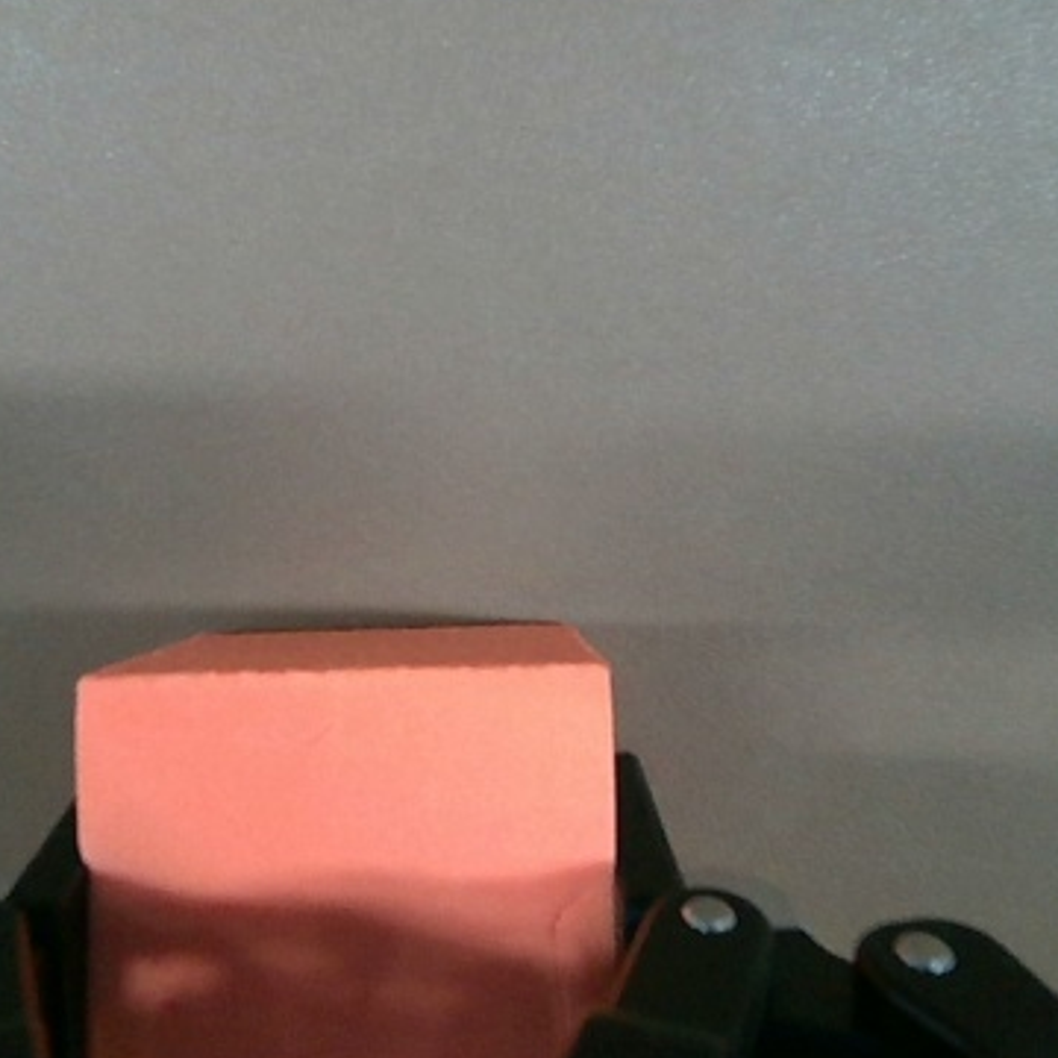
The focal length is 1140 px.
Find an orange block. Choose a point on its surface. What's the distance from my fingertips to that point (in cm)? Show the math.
Where the fingertips would meet: at (370, 797), depth ≈ 16.4 cm
Orange block: at (351, 827), depth ≈ 11.7 cm
Forward = object depth - fingertip depth = 11.7 - 16.4 = -4.7 cm
Right of the fingertips ≈ 0.1 cm
Down from the fingertips ≈ -1.4 cm
Total distance = sqrt(forward^2 + right^2 + down^2) = sqrt((-4.7)^2 + 0.1^2 + (-1.4)^2) = 4.9 cm
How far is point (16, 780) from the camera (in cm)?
18.3
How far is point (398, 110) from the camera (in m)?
0.175
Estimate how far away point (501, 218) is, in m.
0.176
